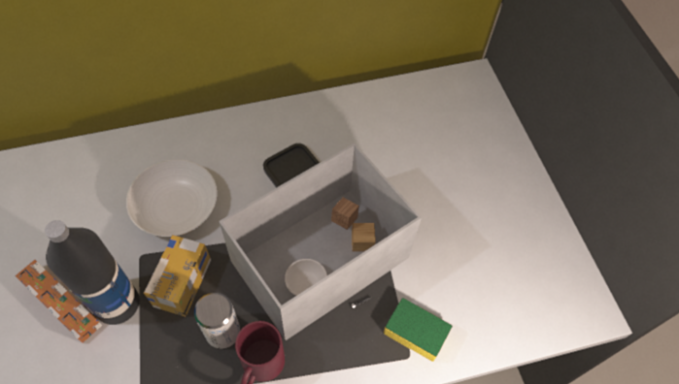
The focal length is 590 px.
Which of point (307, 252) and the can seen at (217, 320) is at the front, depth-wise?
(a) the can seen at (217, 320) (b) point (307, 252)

(a) the can seen at (217, 320)

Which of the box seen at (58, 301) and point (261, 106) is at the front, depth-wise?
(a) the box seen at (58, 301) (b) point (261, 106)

(a) the box seen at (58, 301)

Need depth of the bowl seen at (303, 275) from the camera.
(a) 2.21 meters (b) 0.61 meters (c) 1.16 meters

(c) 1.16 meters

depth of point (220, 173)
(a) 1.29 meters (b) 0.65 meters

(a) 1.29 meters

